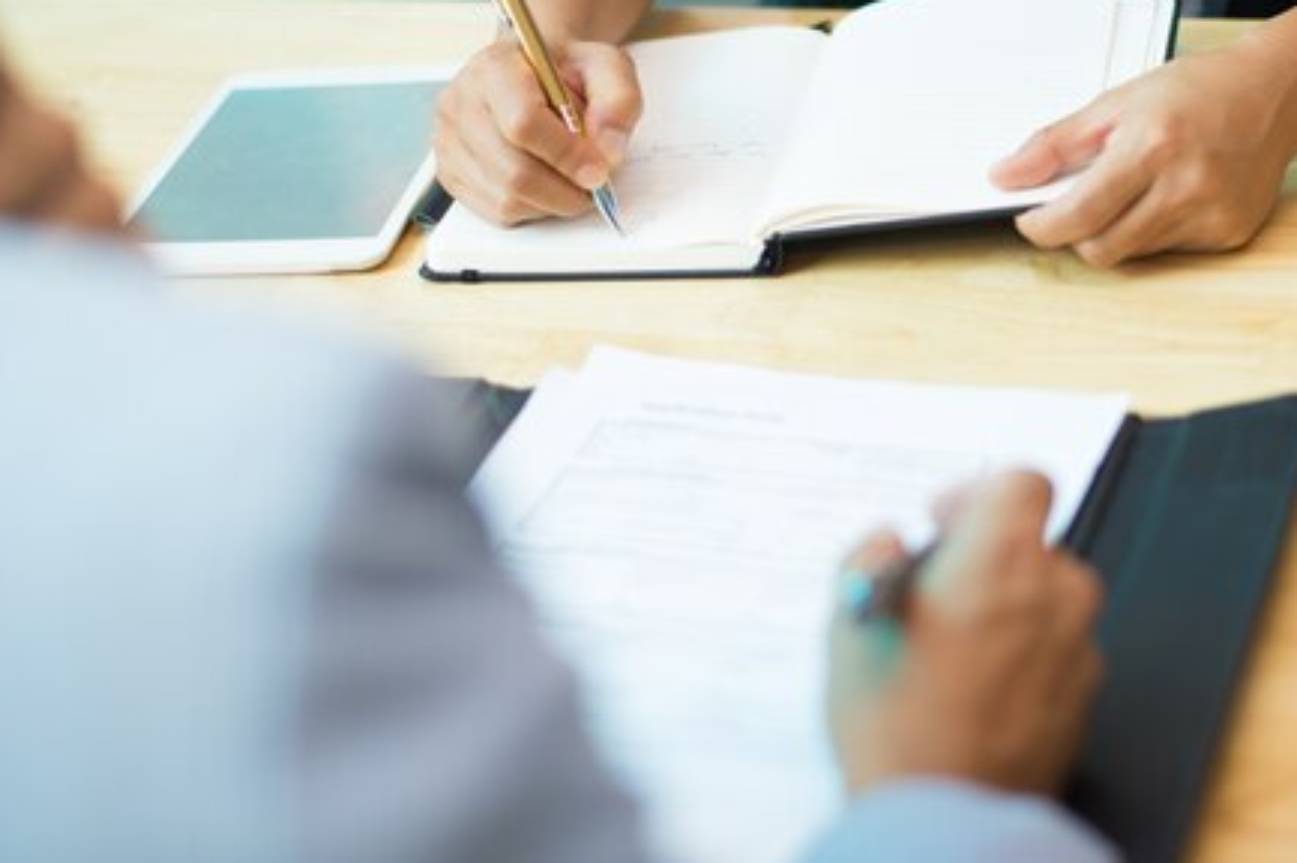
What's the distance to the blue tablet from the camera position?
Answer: about 5.0 feet
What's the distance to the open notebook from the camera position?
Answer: about 4.7 feet
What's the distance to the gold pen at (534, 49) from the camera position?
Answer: about 4.7 feet
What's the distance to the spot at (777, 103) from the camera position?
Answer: about 4.9 feet
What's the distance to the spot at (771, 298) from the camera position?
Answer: about 4.5 feet
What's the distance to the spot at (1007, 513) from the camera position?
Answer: about 3.6 feet
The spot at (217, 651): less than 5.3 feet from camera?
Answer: yep
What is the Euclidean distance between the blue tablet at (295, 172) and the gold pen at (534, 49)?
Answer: about 0.5 feet
